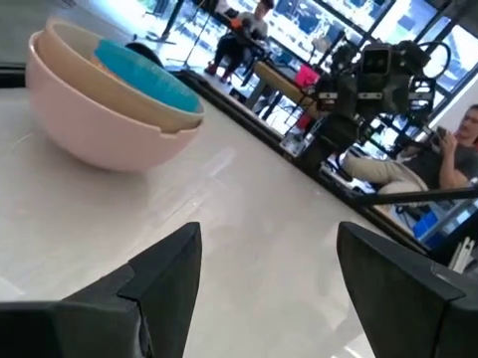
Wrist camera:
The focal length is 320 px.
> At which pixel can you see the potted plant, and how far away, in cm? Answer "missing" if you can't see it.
missing
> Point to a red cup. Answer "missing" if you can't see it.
missing
